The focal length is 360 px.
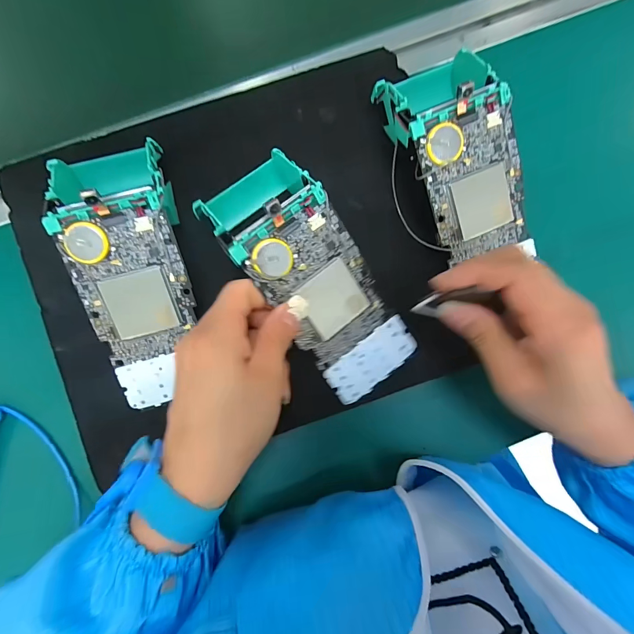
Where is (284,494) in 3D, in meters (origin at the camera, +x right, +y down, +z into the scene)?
(-0.024, 0.133, 0.268)

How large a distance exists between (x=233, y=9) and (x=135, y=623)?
1057 millimetres

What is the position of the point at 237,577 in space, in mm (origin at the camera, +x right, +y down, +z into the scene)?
(-40, 133, 183)

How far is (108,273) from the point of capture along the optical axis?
225 millimetres

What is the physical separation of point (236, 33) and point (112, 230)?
87.0 cm

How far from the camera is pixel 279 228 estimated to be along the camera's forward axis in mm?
214

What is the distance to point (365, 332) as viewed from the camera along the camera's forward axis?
0.246 meters

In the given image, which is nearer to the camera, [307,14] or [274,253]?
[274,253]

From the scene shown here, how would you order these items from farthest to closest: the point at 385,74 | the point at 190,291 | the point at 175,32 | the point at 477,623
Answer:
the point at 175,32, the point at 385,74, the point at 190,291, the point at 477,623

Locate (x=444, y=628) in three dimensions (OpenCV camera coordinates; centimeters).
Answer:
(5.4, 13.1, 15.1)

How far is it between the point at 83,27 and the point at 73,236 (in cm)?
112.2

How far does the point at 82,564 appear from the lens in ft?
0.592

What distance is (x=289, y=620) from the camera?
0.507ft

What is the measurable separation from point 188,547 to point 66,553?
59 mm

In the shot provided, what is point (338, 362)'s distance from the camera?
0.244m

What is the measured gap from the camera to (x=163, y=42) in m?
0.801

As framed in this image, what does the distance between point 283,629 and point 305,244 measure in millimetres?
191

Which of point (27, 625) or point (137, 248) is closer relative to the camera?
point (27, 625)

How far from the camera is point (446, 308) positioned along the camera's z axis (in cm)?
20.8

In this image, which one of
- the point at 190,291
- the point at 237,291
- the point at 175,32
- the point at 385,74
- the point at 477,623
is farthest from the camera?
the point at 175,32

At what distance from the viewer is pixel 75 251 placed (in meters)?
0.217

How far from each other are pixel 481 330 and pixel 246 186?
0.177m

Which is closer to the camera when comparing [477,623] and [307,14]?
[477,623]
